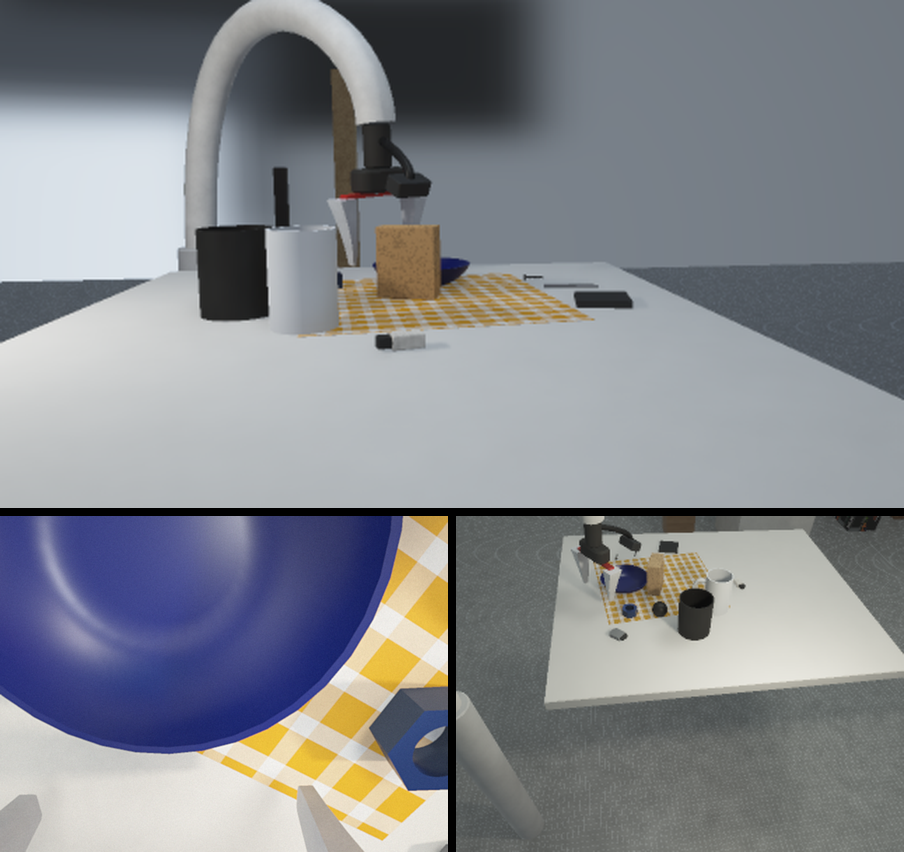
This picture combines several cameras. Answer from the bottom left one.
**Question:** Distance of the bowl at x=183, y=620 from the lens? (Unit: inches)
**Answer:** 5.1 in

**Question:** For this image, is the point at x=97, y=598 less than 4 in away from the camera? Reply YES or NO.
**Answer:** NO

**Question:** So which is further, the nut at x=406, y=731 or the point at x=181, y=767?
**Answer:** The point at x=181, y=767

